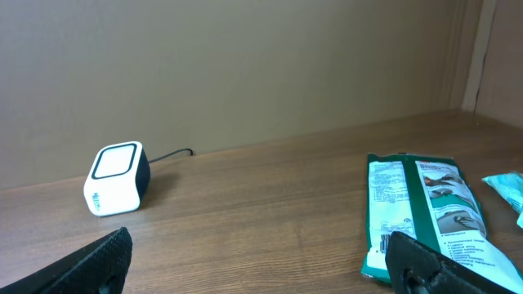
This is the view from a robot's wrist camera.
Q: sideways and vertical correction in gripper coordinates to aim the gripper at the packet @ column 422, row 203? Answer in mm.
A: 211 mm right and 140 mm down
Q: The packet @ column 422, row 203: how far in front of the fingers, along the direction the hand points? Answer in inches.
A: 8.3 in
